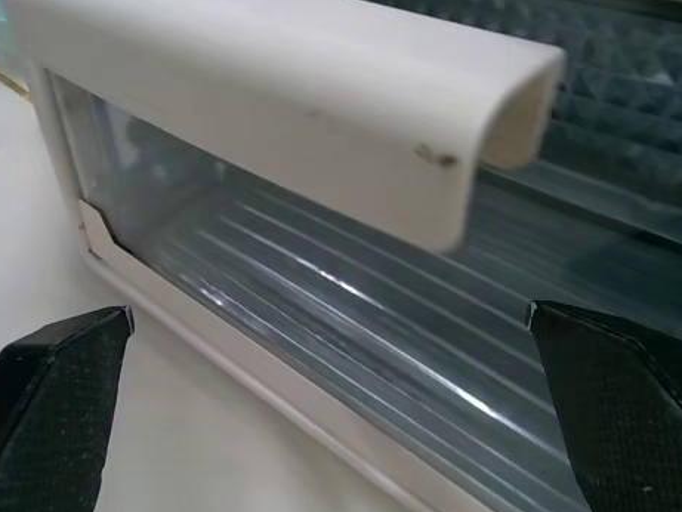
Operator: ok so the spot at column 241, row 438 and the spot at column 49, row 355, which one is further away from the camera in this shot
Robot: spot at column 241, row 438
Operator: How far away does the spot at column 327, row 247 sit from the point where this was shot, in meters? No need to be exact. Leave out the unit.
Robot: 0.28
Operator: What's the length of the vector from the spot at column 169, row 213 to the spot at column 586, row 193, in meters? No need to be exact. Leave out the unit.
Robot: 0.19
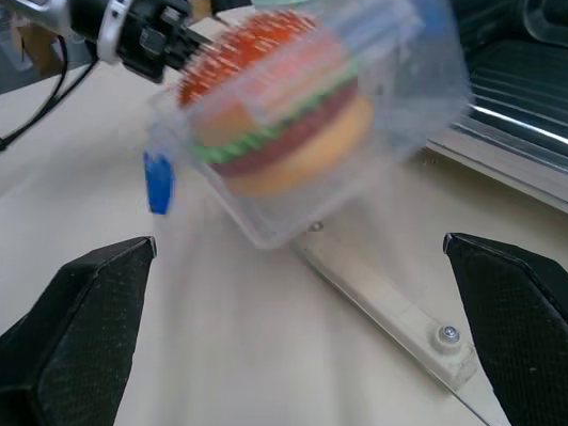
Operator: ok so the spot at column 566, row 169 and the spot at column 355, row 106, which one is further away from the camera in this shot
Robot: spot at column 566, row 169
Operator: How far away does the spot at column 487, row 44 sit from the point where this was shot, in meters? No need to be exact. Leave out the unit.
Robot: 0.37
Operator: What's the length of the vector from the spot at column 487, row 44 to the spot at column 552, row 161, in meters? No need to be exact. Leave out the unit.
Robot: 0.18
